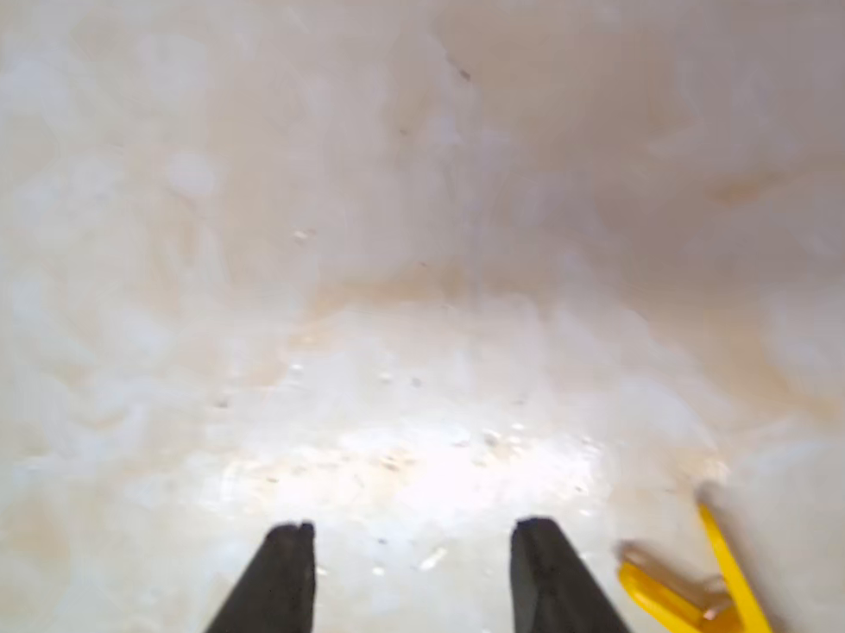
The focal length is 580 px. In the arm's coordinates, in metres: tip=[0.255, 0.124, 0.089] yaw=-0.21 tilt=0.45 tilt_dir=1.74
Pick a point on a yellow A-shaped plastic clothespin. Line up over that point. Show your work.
Yellow A-shaped plastic clothespin: at (727, 615)
Where the gripper would land: (469, 411)
Error right in the image ≈ 0.072 m
Error up in the image ≈ -0.050 m
Image right, in the arm's axes = (cos(yaw), sin(yaw)) = (cos(-0.21), sin(-0.21)) = (0.978, -0.208)
Image up, in the arm's axes = (-sin(yaw), cos(yaw)) = (0.208, 0.978)
Move = error right · image right + error up · image up = 0.072 · (0.978, -0.208) + (-0.050) · (0.208, 0.978) = (0.060, -0.064) m
New position = tip + move = (0.255, 0.124) + (0.060, -0.064) = (0.315, 0.060) m
Distance to move = √(0.060² + (-0.064)²) = 0.088 m
Lined up before the move (within 0.02 m)? 0.088 ≥ 0.02, so no
